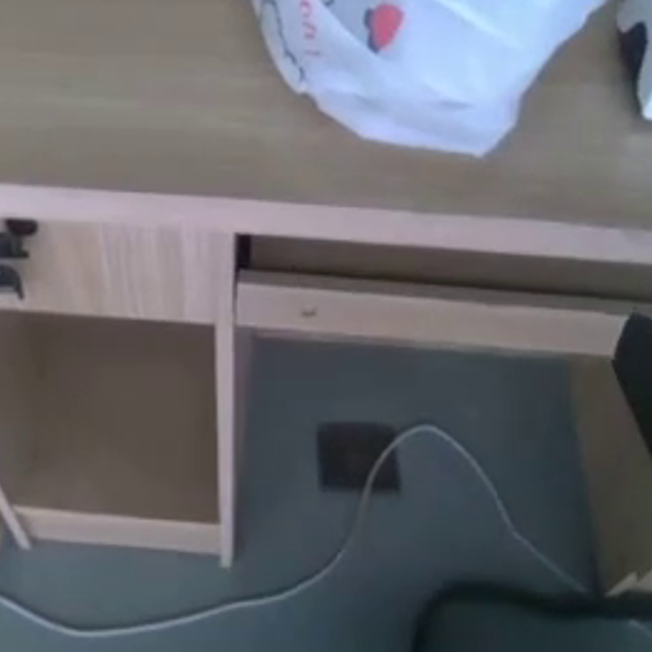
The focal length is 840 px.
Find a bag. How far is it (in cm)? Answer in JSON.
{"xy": [420, 11], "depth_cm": 43.9}
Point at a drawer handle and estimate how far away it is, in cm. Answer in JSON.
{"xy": [3, 243], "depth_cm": 52.9}
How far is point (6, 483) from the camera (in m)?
0.963
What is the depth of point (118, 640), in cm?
102.5
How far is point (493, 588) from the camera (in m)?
1.053
